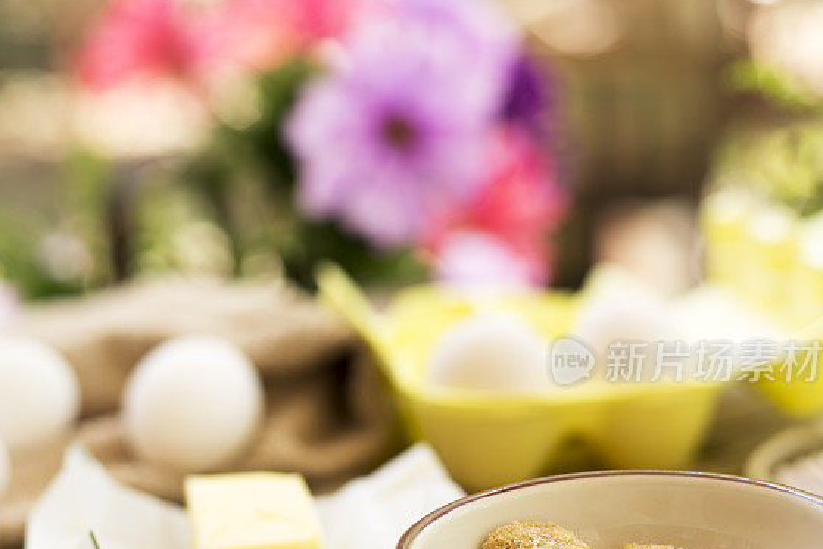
How far does the pink flower at (510, 202) extend at its longest?
0.068 m.
Estimate the real-world distance between the burlap cloth at (105, 355) and the pink flower at (510, 202).
0.204 m.
For this image, determine the depth of the burlap cloth.
0.687 m.
